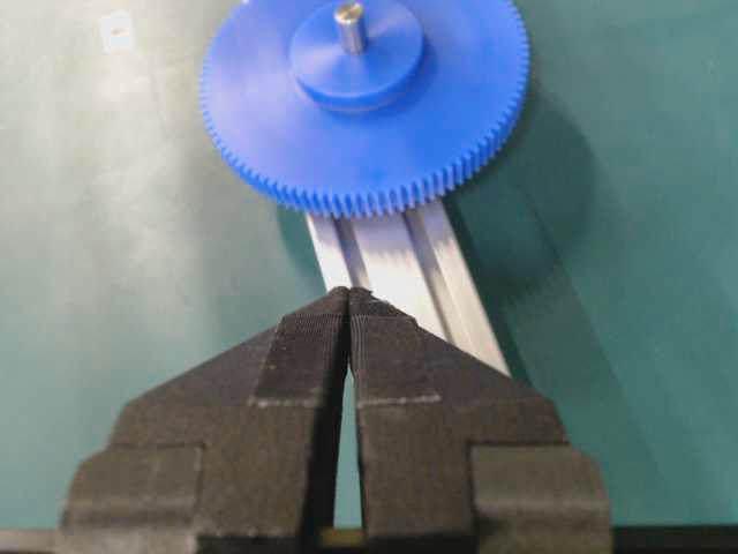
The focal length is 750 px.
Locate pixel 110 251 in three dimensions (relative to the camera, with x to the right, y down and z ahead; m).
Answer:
(-0.123, -0.018, 0.364)

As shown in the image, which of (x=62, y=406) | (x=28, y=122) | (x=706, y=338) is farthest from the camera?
(x=28, y=122)

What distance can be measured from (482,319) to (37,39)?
0.324 metres

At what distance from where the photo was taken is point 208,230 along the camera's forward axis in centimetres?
36.1

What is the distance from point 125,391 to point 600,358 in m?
0.202

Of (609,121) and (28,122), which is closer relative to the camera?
(609,121)

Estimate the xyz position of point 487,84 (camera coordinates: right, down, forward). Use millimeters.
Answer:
(51, -84, 311)

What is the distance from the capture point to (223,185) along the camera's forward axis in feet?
1.218

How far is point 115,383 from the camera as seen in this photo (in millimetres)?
331

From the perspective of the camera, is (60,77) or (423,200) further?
(60,77)

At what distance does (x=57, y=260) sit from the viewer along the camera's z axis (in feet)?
1.201

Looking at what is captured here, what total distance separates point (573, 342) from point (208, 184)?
7.52 inches

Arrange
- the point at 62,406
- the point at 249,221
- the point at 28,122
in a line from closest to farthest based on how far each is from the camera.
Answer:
the point at 62,406 < the point at 249,221 < the point at 28,122

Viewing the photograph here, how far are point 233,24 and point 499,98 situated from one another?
133 mm

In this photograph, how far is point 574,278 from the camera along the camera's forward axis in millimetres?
319

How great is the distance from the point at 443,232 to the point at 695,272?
0.107 meters

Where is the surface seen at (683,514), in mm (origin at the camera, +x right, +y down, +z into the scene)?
(116, 82, 271)

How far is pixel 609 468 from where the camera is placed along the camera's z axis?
0.283 meters

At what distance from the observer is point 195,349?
332mm

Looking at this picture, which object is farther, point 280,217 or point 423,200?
point 280,217

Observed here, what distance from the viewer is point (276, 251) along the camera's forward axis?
349 millimetres

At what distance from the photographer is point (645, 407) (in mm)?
291

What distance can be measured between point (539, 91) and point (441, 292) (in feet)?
0.418
